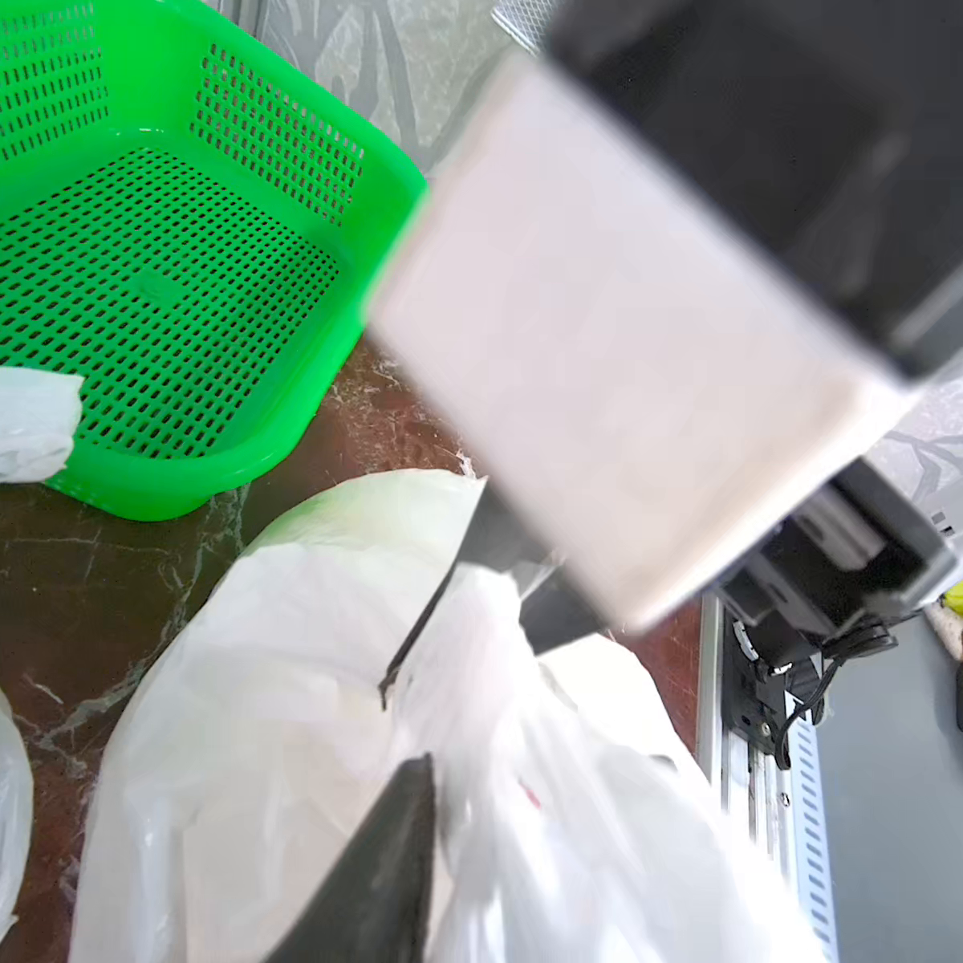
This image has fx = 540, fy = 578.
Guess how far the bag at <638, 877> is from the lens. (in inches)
2.6 inches
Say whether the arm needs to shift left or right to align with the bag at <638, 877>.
right
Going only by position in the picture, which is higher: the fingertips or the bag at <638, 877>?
the fingertips
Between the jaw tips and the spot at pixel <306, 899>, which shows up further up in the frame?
the jaw tips
